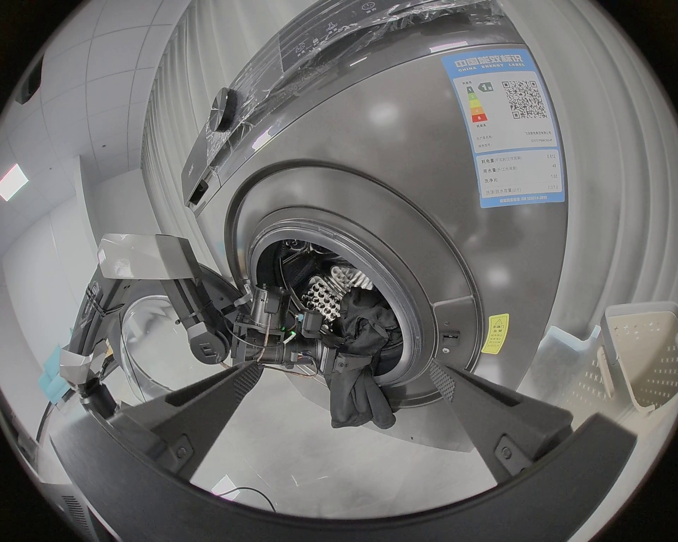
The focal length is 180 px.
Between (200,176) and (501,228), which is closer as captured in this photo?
(501,228)

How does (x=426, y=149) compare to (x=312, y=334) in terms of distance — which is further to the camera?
(x=312, y=334)

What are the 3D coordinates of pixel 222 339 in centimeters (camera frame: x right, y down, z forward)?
(-16.1, 9.7, 22.0)

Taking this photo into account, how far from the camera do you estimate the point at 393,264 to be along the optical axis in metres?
0.175

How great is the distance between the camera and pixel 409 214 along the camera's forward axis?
5.46 inches

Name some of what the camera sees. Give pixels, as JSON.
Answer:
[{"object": "open door", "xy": [152, 339]}, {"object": "basket", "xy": [642, 353]}]

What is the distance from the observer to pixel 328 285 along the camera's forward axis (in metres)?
0.643

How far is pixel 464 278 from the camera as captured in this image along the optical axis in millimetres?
138

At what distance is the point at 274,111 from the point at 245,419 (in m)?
0.951

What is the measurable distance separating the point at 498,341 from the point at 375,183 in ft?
0.620

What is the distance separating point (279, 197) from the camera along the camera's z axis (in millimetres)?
203

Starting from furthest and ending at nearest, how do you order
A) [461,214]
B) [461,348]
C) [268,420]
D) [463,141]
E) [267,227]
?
[268,420] > [267,227] > [461,348] > [461,214] > [463,141]

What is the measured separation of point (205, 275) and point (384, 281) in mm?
354

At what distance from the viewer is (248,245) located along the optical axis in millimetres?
298

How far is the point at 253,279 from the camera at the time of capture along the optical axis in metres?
0.339

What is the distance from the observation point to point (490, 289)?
0.411ft

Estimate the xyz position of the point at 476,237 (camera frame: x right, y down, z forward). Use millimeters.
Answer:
(102, -24, 115)

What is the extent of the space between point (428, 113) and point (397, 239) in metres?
0.103
